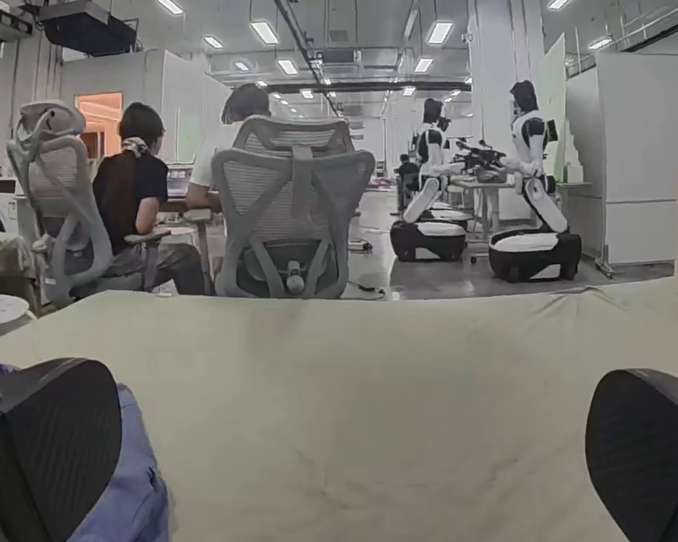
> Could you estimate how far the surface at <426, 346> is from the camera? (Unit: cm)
95.1 centimetres from the camera.
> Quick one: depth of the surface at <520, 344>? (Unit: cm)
It's 91.2 centimetres away.
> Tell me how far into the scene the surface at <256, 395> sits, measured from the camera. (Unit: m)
Maybe 0.752 metres.
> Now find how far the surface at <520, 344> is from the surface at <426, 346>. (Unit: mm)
210 millimetres
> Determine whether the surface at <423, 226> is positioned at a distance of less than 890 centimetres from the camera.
yes
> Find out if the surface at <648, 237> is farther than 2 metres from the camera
yes
